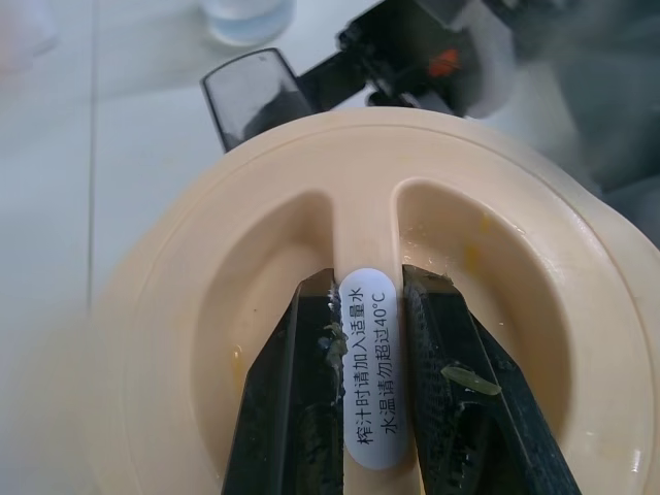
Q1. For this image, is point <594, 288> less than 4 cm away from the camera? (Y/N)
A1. N

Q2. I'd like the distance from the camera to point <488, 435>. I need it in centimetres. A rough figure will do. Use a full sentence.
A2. Seen from the camera, point <488, 435> lies at a depth of 6 cm.

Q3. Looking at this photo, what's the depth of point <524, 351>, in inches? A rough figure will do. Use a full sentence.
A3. Point <524, 351> lies at roughly 4 in from the camera.

